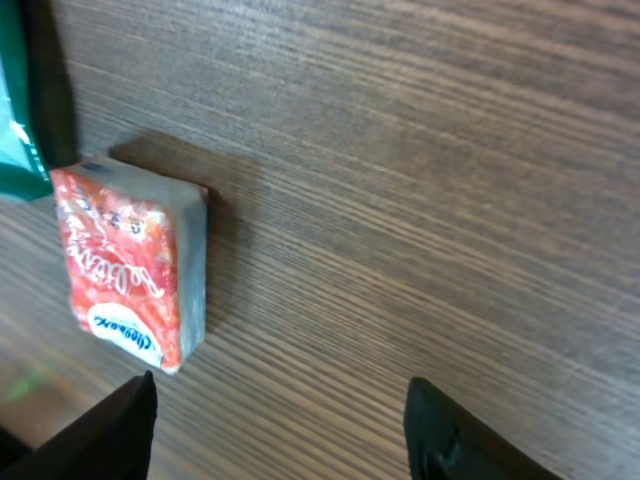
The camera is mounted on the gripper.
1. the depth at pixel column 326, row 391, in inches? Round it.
About 7 inches
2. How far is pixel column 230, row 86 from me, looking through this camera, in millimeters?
About 134 millimeters
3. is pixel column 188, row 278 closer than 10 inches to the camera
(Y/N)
Y
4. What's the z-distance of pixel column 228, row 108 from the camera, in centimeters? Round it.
About 14 centimeters
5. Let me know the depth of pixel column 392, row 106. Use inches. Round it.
About 5 inches
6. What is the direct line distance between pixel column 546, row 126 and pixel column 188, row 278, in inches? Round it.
About 5 inches
